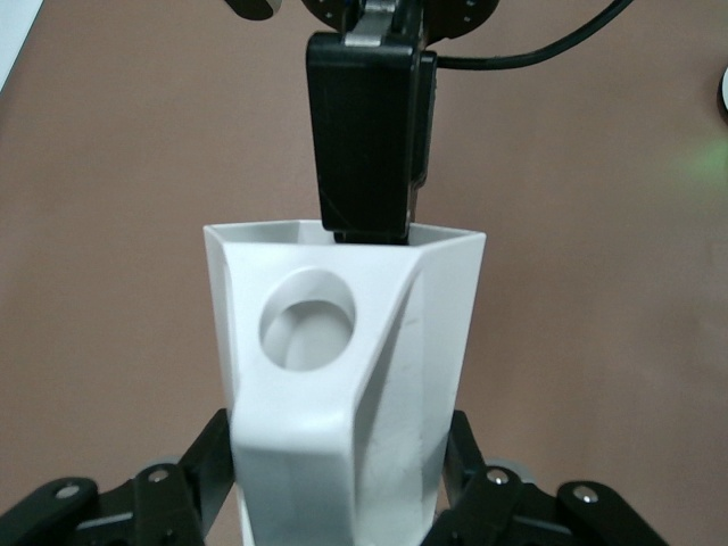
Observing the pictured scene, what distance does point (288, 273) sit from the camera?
0.107m

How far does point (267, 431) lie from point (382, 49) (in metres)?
0.096

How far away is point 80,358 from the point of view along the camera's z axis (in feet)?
1.708

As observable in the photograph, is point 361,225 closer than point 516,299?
Yes

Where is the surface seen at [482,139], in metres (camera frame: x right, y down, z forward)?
(0.154, -0.185, 0.588)

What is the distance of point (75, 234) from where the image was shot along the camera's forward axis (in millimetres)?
539

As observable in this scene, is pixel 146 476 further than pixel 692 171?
No

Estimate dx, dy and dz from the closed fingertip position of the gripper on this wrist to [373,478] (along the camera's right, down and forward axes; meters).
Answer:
(0.012, -0.008, -0.046)

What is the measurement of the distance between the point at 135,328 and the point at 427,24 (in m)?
0.510

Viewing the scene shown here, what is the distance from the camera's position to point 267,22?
58.9 cm

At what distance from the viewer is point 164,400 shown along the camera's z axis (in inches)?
20.49

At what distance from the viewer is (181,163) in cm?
55.8

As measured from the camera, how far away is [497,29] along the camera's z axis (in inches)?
23.99

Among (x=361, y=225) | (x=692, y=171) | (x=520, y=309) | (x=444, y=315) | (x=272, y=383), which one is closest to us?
(x=272, y=383)

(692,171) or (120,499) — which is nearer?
(120,499)

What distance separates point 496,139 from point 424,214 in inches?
5.71

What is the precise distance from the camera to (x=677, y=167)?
602 millimetres

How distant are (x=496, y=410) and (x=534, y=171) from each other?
31.5 cm

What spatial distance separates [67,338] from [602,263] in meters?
0.675

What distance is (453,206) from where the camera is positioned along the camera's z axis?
0.573 meters

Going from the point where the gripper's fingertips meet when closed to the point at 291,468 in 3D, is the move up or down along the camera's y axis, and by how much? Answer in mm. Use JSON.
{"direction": "up", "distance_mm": 19}

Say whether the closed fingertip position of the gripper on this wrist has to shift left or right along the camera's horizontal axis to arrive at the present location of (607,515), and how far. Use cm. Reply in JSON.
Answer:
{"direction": "right", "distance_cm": 6.3}

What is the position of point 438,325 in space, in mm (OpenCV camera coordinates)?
(19, 13, 121)

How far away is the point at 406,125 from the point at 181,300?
485mm

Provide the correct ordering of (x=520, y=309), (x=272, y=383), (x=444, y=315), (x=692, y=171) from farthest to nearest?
(x=692, y=171) > (x=520, y=309) > (x=444, y=315) > (x=272, y=383)

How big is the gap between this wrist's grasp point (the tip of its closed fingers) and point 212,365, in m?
0.407

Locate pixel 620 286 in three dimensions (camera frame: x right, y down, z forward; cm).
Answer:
(33.1, 1.1, 57.3)
